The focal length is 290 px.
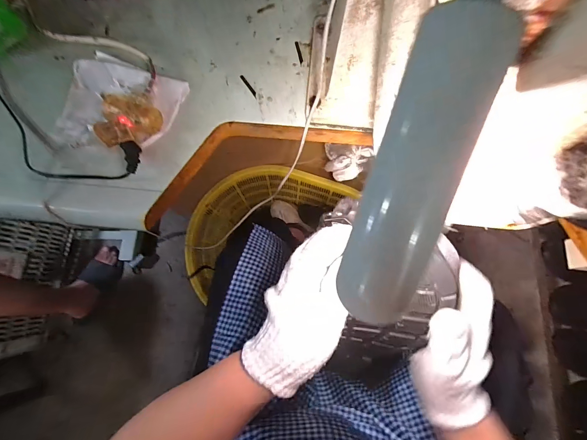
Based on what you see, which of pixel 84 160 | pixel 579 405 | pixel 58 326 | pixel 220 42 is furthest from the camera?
pixel 58 326

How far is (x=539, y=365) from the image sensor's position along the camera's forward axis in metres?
1.010

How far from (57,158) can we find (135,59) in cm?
17.9

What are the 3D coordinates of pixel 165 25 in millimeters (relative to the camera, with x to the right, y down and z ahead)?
(-209, -316, 470)

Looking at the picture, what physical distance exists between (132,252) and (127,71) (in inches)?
33.62

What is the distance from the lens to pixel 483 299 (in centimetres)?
26.0

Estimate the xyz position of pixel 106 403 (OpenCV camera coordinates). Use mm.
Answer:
(-806, 791, 1245)

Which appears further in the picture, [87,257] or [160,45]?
[87,257]

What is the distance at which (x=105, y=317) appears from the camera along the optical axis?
1183 millimetres

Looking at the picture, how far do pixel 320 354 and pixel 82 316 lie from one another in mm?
1291

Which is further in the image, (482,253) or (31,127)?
(482,253)

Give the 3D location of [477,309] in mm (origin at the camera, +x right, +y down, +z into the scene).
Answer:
(166, 81, 260)

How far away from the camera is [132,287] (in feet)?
3.850

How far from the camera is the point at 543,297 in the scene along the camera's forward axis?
33.68 inches

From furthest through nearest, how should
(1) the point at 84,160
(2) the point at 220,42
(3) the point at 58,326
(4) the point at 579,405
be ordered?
(3) the point at 58,326 > (4) the point at 579,405 > (2) the point at 220,42 > (1) the point at 84,160

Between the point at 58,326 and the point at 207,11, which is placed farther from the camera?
the point at 58,326

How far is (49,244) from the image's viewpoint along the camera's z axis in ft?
3.546

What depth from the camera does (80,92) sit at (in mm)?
420

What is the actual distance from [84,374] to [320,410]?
48.95 inches

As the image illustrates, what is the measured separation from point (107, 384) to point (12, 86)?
4.244 ft

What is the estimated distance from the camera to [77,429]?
1.205m

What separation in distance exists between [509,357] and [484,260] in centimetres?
36.6

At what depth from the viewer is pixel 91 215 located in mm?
421
